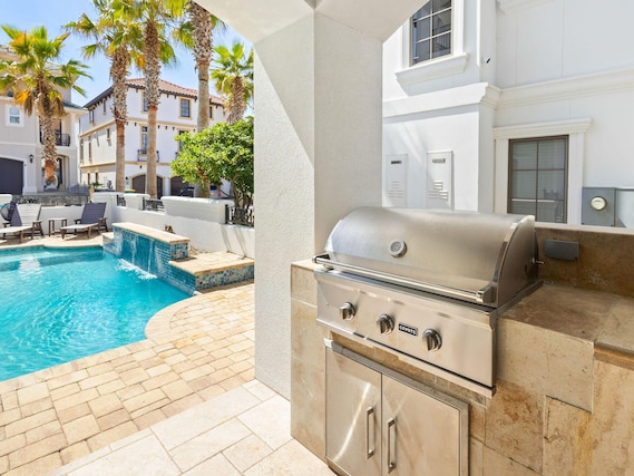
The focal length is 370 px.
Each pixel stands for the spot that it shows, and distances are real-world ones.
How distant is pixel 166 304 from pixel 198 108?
23.5ft

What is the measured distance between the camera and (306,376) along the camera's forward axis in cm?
241

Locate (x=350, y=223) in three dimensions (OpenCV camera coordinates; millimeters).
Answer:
(203, -88, 2238)

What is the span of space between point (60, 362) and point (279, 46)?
4.35 m

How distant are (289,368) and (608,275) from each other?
219 cm

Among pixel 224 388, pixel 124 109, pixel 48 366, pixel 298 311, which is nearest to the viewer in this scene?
pixel 298 311

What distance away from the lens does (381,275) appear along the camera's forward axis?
1845mm

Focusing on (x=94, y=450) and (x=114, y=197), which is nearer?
(x=94, y=450)

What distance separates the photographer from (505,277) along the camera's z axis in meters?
1.53

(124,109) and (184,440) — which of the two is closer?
(184,440)

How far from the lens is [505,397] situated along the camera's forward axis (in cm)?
147

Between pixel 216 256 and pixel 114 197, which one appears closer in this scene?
pixel 216 256

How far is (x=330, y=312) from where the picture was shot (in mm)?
2126

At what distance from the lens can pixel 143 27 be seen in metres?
14.4

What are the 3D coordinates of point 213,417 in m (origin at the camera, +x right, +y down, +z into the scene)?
(-0.77, 1.33, 2.76)

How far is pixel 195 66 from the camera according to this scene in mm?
11795

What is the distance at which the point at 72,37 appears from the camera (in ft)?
51.7

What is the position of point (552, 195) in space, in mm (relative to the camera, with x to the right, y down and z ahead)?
(4155, -748, 6453)

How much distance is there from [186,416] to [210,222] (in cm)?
712

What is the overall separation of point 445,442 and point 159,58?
55.2 feet

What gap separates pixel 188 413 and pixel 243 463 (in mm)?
751

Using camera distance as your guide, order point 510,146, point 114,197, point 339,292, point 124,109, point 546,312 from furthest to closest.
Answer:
point 124,109 > point 114,197 > point 510,146 > point 339,292 > point 546,312

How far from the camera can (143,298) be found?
7.16m
